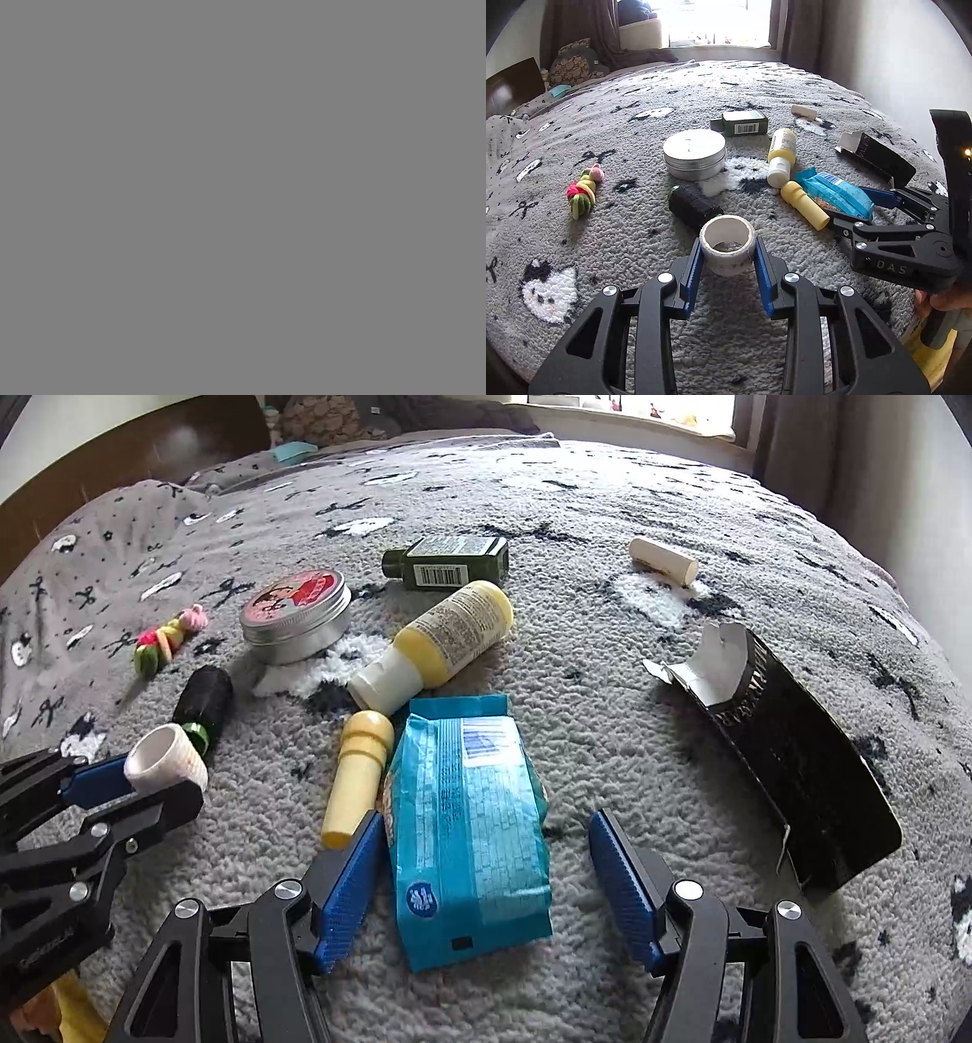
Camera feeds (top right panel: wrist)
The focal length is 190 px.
Depth-wise, the white tape roll @ x=727, y=243 or the point at x=602, y=66: which comes first?
The white tape roll @ x=727, y=243.
Depth-wise, the black spool @ x=694, y=205 or the point at x=710, y=258: which comes first?
The point at x=710, y=258.
Depth-wise, the point at x=851, y=86 or the point at x=663, y=129: which comes first?
The point at x=663, y=129.
